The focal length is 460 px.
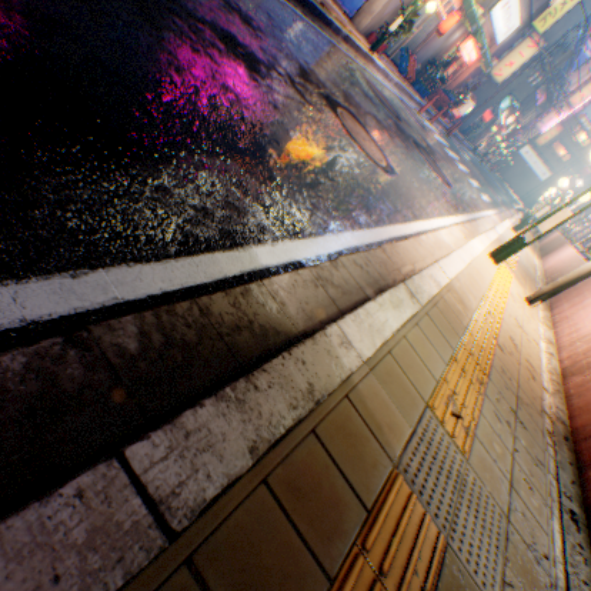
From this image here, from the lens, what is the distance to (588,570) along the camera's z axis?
2.64 metres

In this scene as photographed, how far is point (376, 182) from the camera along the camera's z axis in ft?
19.4

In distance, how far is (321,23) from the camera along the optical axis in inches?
464

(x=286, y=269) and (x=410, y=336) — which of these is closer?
(x=286, y=269)

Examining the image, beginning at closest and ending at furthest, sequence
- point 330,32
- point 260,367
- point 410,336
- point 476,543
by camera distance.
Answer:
point 260,367 → point 476,543 → point 410,336 → point 330,32

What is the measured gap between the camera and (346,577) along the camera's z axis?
121 centimetres

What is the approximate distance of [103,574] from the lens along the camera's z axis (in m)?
0.75

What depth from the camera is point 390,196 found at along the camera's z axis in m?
6.06

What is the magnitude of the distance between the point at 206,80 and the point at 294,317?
2.13m

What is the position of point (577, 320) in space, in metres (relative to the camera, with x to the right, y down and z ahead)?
(4.36, 0.46, 7.86)

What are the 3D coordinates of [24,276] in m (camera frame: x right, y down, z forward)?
(-0.80, -0.06, 1.27)

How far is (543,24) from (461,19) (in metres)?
9.19

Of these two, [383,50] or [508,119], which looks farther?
[508,119]

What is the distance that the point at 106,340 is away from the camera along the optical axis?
4.39 feet

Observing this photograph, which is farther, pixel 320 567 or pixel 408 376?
pixel 408 376

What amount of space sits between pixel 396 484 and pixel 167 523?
3.39 feet

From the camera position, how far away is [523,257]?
1359cm

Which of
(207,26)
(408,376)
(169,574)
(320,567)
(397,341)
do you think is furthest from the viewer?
(207,26)

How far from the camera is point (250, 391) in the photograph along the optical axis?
4.57 ft

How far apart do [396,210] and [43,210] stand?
190 inches

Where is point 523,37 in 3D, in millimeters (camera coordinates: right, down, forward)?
(15426, -17552, 36640)

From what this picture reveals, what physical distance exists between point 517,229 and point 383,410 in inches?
647

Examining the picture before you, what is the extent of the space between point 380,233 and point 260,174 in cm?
180
